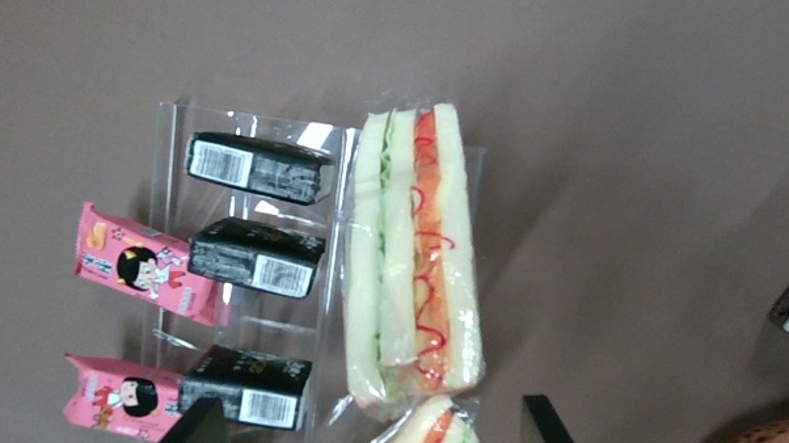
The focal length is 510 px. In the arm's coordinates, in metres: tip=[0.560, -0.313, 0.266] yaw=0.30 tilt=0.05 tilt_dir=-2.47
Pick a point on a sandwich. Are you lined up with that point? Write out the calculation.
Sandwich: pixel (413, 345)
Going straight down, the gripper lands at: (386, 364)
Gap right in the image ≈ 0.009 m
Gap up in the image ≈ 0.006 m
Image right, in the arm's axes = (cos(yaw), sin(yaw)) = (cos(0.30), sin(0.30)) = (0.955, 0.296)
Image up, in the arm's axes = (-sin(yaw), cos(yaw)) = (-0.296, 0.955)
Move = gap right × image right + gap up × image up = 0.009 × (0.955, 0.296) + 0.006 × (-0.296, 0.955) = (0.007, 0.008) m
Goal = tip + move = (0.560, -0.313) + (0.007, 0.008) = (0.567, -0.305) m
Length of the move = √(0.007² + 0.008²) = 0.011 m
Lined up (within 0.02 m)? 0.011 < 0.02, so yes
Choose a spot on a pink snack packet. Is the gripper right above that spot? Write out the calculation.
Pink snack packet: pixel (125, 256)
Going straight down, the gripper lands at: (386, 364)
Gap right in the image ≈ -0.211 m
Gap up in the image ≈ 0.004 m
Image right, in the arm's axes = (cos(yaw), sin(yaw)) = (cos(0.30), sin(0.30)) = (0.955, 0.296)
Image up, in the arm's axes = (-sin(yaw), cos(yaw)) = (-0.296, 0.955)
Move = gap right × image right + gap up × image up = -0.211 × (0.955, 0.296) + 0.004 × (-0.296, 0.955) = (-0.203, -0.059) m
Goal = tip + move = (0.560, -0.313) + (-0.203, -0.059) = (0.357, -0.372) m
Length of the move = √((-0.203)² + (-0.059)²) = 0.211 m
Lined up (within 0.02 m)? 0.211 ≥ 0.02, so no
